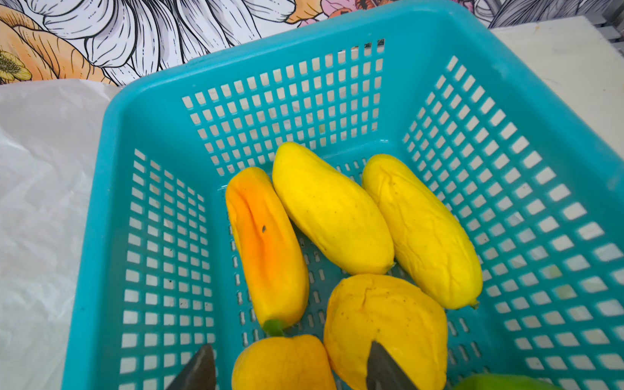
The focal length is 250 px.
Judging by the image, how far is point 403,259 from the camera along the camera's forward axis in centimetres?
18.3

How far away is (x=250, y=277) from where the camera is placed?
0.173 meters

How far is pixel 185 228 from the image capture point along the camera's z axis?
7.56 inches

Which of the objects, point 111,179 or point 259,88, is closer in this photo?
point 111,179

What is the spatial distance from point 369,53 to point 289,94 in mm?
69

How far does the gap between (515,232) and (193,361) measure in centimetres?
18.6

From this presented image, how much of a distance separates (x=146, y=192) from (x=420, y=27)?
227mm

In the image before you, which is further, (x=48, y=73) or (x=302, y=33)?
(x=48, y=73)

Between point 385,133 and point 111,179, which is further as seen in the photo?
point 385,133

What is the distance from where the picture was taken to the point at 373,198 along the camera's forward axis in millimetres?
199

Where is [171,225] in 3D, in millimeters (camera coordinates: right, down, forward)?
(-104, 21, 178)

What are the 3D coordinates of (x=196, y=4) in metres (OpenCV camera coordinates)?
(-0.142, -0.214, 0.308)

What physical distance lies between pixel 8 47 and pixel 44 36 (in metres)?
0.055

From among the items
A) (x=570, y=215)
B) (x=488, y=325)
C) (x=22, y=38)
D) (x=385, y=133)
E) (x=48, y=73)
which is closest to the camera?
(x=570, y=215)

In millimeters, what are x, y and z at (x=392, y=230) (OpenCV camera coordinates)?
(56, 24, 186)

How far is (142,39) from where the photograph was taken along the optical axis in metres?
0.328

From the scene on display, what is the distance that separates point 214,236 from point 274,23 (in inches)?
10.60

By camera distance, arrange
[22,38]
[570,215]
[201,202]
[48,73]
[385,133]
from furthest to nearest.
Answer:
[48,73]
[22,38]
[385,133]
[201,202]
[570,215]

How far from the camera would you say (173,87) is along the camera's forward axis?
0.187 metres

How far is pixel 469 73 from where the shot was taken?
181 mm

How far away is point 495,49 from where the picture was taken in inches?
6.55

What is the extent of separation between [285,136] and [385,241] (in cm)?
12.6

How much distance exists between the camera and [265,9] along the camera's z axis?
1.059 ft
